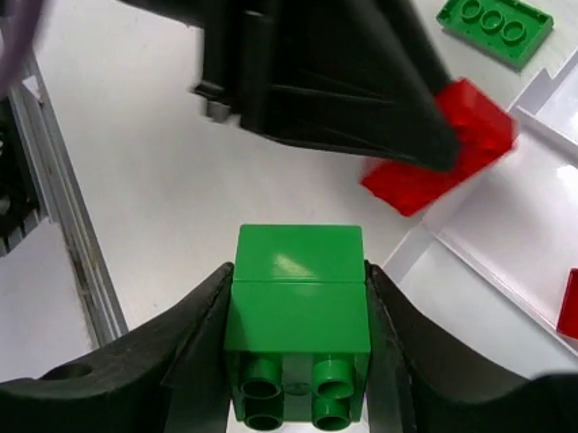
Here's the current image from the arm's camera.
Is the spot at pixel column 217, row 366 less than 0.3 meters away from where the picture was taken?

yes

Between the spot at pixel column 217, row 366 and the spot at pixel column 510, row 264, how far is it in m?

0.226 meters

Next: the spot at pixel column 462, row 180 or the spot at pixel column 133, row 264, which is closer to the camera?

the spot at pixel column 462, row 180

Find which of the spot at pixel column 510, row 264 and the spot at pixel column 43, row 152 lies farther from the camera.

the spot at pixel column 43, row 152

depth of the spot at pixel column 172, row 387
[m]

0.077 meters

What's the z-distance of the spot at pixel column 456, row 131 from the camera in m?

0.203 meters

